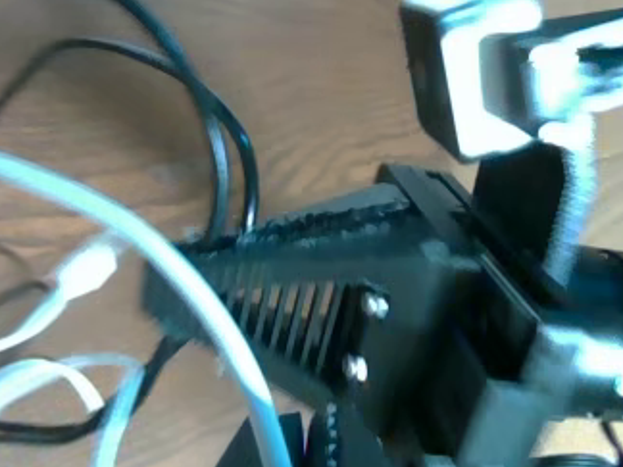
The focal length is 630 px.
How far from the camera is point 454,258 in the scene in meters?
0.165

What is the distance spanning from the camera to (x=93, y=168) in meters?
0.465

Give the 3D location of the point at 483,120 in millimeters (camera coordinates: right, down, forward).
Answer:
(43, -28, 155)

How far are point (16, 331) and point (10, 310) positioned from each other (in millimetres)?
14

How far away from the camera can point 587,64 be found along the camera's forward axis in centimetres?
15.4

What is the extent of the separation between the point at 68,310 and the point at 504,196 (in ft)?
1.092

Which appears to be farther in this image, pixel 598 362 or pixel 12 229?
pixel 12 229

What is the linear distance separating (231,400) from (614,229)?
0.574 meters

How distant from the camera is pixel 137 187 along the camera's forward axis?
492mm

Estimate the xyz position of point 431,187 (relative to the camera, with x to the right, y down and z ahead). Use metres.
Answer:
(0.040, -0.015, 0.209)

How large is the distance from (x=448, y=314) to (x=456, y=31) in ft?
0.234

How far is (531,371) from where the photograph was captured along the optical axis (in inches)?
5.98

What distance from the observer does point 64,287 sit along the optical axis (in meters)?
0.424

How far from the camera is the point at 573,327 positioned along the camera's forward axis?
6.17 inches

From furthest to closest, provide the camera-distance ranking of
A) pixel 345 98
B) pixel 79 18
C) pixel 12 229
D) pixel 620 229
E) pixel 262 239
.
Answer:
pixel 620 229
pixel 345 98
pixel 79 18
pixel 12 229
pixel 262 239

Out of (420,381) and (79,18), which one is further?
(79,18)

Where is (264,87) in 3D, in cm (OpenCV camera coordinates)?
(-4.9, -15.1, 64.2)

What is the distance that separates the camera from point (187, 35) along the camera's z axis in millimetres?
571

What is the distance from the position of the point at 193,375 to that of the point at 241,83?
0.943ft

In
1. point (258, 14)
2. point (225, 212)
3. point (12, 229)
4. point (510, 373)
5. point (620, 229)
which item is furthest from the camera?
point (620, 229)

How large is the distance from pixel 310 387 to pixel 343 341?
0.016 meters

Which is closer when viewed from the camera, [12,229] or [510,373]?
[510,373]

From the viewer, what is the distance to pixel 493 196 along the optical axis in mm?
193
